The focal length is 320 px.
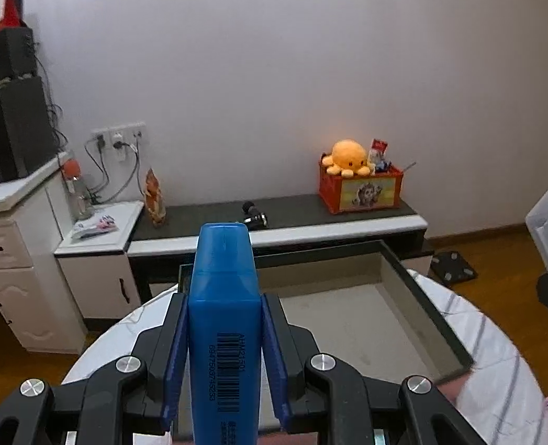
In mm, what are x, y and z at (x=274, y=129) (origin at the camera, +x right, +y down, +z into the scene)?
(9, -394, 1341)

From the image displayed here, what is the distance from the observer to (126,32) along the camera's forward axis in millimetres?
1034

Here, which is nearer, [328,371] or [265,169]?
[328,371]

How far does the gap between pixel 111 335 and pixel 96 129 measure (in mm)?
1145

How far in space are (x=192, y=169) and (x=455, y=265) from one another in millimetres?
1471

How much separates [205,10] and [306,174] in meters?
0.84

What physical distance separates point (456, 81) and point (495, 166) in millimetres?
617

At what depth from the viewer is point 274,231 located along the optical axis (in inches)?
47.41

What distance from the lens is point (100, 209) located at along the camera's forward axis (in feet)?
4.20

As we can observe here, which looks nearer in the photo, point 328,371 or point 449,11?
point 328,371

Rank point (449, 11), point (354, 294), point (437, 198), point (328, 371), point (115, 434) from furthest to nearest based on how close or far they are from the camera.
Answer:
point (437, 198) → point (449, 11) → point (354, 294) → point (328, 371) → point (115, 434)

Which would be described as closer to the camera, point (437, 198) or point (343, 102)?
point (343, 102)

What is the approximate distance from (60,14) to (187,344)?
148.9 cm

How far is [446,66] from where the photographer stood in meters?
1.31

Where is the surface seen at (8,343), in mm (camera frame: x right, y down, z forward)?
(-1228, 598, 1062)

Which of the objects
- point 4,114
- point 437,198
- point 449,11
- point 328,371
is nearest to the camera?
point 328,371

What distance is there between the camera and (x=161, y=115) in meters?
1.23

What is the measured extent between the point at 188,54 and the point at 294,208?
0.78 meters

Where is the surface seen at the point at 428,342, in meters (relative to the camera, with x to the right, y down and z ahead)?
(0.182, 0.135, 0.323)

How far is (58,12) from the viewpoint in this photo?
911 millimetres

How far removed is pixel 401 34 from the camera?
1.22 meters

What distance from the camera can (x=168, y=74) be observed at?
115.5 centimetres

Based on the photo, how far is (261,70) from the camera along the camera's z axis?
1.22 metres
